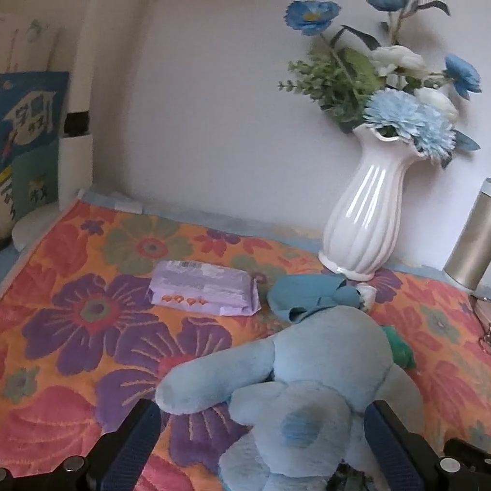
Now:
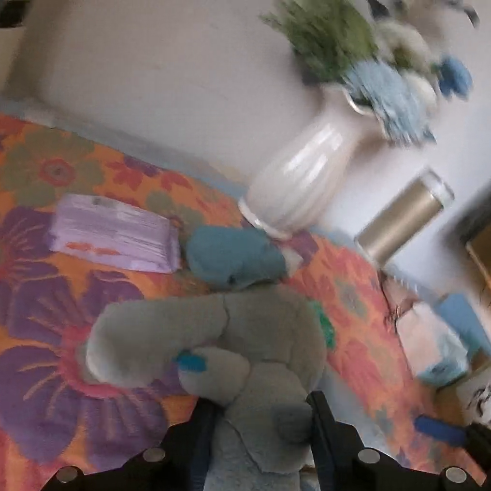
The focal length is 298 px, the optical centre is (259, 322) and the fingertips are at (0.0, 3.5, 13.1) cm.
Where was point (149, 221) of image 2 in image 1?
[231, 275]
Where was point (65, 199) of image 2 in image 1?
[159, 266]
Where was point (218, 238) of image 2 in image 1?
[297, 284]
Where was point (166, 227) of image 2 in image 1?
[248, 279]
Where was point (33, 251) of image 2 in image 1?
[136, 305]
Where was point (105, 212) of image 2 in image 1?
[192, 271]
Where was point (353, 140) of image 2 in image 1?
[396, 170]
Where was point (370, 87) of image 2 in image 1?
[386, 114]
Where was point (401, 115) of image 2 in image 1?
[423, 129]
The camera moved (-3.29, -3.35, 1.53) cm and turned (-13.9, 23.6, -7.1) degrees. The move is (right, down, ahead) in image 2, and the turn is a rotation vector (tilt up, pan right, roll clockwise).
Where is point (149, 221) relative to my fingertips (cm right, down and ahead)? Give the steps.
In image 1: (231, 275)
Lens distortion: too large to triangulate
Estimated depth ≈ 17.9 cm
Right of the camera ≈ -7.3 cm
Down from the camera ≈ -6.7 cm
Offset = (right, down, depth) − fingertips = (-7.3, -6.7, 17.9) − (0.0, 3.5, 13.1) = (-7.3, -10.2, 4.8) cm
Would closing now pinch that exact spot? no
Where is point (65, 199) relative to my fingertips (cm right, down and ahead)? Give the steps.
In image 1: (159, 266)
Lens distortion: too large to triangulate
Estimated depth ≈ 14.7 cm
Right of the camera ≈ -12.3 cm
Down from the camera ≈ -7.8 cm
Offset = (right, down, depth) − fingertips = (-12.3, -7.8, 14.7) − (0.0, 3.5, 13.1) = (-12.3, -11.3, 1.6) cm
Would closing now pinch that exact spot? no
